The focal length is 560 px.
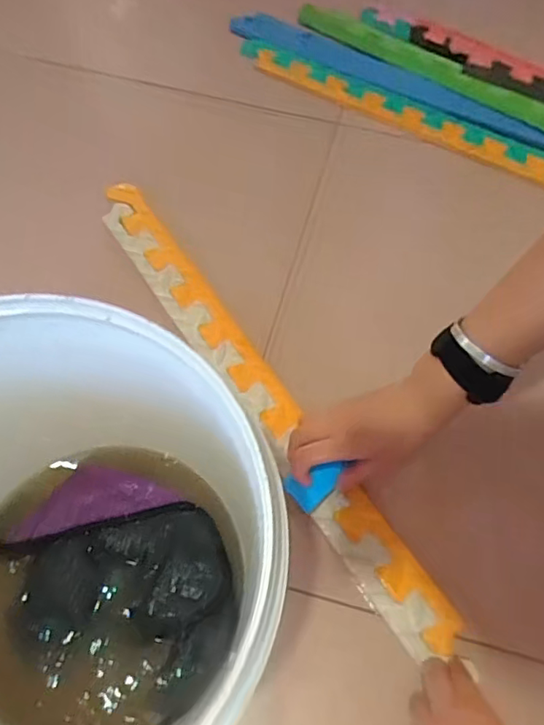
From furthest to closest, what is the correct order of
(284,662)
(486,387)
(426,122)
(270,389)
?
(426,122), (270,389), (284,662), (486,387)

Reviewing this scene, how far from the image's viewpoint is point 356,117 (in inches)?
30.07

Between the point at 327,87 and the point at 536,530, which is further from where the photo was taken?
the point at 327,87

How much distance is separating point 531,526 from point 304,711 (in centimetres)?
31.7

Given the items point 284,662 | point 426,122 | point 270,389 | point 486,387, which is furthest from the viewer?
point 426,122

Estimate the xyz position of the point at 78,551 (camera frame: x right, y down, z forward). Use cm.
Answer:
(-15.8, 15.4, 45.7)

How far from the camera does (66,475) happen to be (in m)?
0.47

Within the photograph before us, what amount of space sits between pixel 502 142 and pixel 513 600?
56.8cm

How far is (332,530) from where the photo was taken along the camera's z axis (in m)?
0.51

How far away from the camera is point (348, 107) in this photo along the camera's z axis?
0.77m

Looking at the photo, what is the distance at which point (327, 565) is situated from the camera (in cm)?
50.0

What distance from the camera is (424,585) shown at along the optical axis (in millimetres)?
490

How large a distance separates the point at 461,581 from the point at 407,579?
167 mm

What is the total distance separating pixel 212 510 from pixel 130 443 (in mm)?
92

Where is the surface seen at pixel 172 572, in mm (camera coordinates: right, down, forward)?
(-80, 169, 452)

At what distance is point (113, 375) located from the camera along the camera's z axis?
38.4cm

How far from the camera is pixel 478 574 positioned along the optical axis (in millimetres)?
618

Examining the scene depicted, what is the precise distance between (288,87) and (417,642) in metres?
0.70

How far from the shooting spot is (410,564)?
1.629 ft

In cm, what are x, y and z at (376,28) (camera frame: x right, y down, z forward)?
(15.6, -50.0, 83.8)

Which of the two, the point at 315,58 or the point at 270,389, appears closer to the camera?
the point at 270,389

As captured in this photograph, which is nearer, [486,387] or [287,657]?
[486,387]

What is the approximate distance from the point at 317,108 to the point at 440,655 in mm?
671
